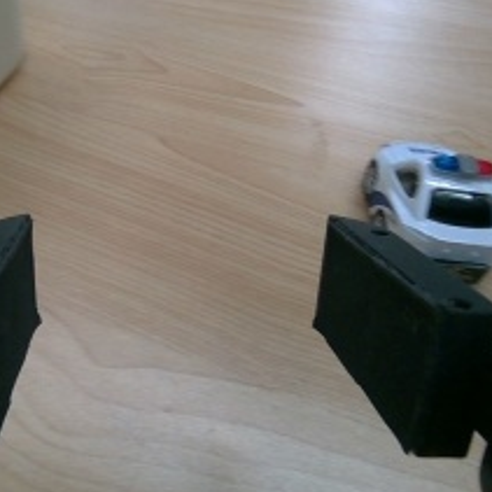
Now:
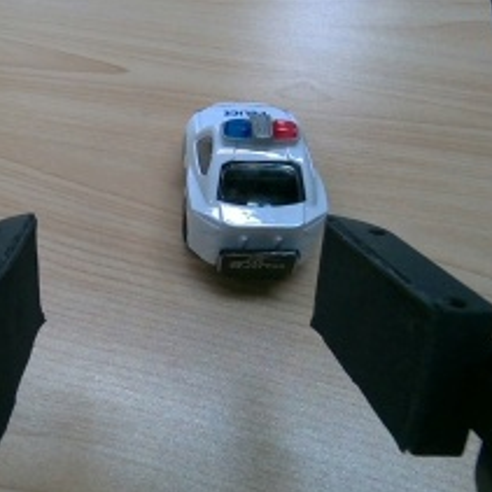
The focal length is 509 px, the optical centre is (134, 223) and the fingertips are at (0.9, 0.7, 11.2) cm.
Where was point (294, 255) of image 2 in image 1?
[485, 269]
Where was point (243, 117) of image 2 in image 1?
[436, 155]
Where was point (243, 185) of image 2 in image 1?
[447, 209]
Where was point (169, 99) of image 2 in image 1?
[342, 132]
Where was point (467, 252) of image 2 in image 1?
out of view
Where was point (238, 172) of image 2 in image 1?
[443, 198]
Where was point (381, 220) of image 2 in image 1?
out of view
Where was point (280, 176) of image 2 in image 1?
[479, 205]
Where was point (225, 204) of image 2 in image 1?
[432, 222]
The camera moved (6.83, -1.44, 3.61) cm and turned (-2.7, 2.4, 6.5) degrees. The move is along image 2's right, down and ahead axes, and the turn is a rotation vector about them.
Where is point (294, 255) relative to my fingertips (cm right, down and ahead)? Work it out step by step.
Match in image 1: (485, 269)
Lens distortion: small
Without the rotation = (485, 269) rotated by (2.7, -2.4, -6.5) degrees = (456, 206)
Parallax in x = 456 - 294 = 162 px
Pixels from centre = 456 - 134 = 322 px
Depth = (focal length × move right - pixels from centre × move ahead) / parallax = (509 × 6.83 - 322 × 3.61) / 162 = (3476.47 - 1162.42) / 162 = 2314.05 / 162 = 14.3 cm
Right of the camera = (x - centre x) × depth / focal length = (294 - 134) × 14.3 / 509 = 4.5 cm
Down from the camera = (y - centre y) × depth / focal length = (255 - 223) × 14.3 / 509 = 0.9 cm
From the fingertips = (right, down, depth) - fingertips = (4.5, 0.9, 14.3) - (0.9, 0.7, 11.2) = (3.6, 0.2, 3.1) cm
Between the fingers? no
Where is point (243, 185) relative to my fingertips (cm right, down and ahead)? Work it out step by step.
Match in image 1: (447, 209)
Lens distortion: small
Without the rotation = (447, 209) rotated by (2.7, -2.4, -6.5) degrees = (415, 152)
Parallax in x = 415 - 243 = 172 px
Pixels from centre = 415 - 134 = 281 px
Depth = (focal length × move right - pixels from centre × move ahead) / parallax = (509 × 6.83 - 281 × 3.61) / 172 = (3476.47 - 1014.41) / 172 = 2462.06 / 172 = 14.3 cm
Right of the camera = (x - centre x) × depth / focal length = (243 - 134) × 14.3 / 509 = 3.1 cm
Down from the camera = (y - centre y) × depth / focal length = (185 - 223) × 14.3 / 509 = -1.1 cm
From the fingertips = (right, down, depth) - fingertips = (3.1, -1.1, 14.3) - (0.9, 0.7, 11.2) = (2.2, -1.8, 3.1) cm
Between the fingers? no
